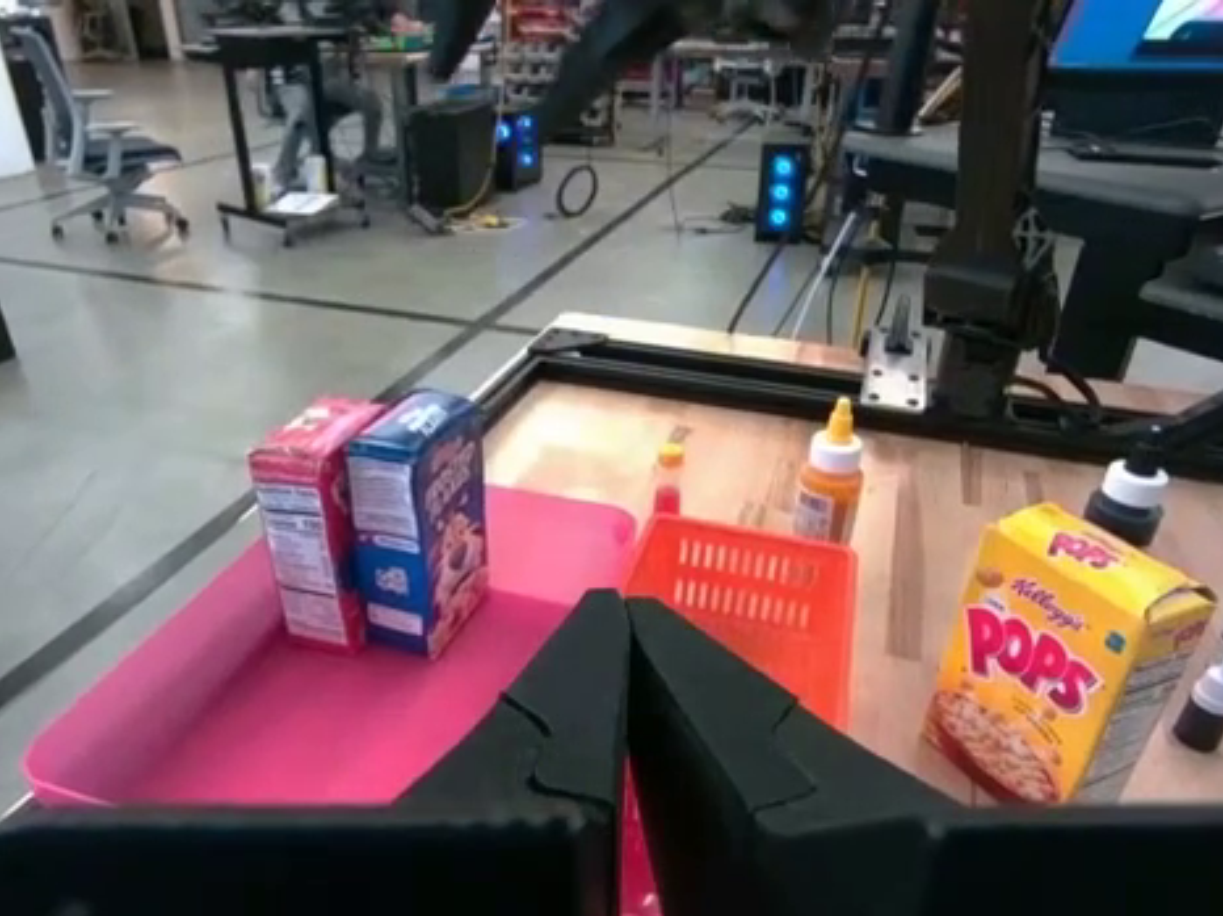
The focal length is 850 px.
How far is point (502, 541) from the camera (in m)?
0.49
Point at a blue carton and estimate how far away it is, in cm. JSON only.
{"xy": [418, 515], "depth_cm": 41.5}
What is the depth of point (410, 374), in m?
2.90
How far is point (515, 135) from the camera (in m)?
4.97
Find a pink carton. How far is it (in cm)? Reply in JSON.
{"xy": [308, 513], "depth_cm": 41.7}
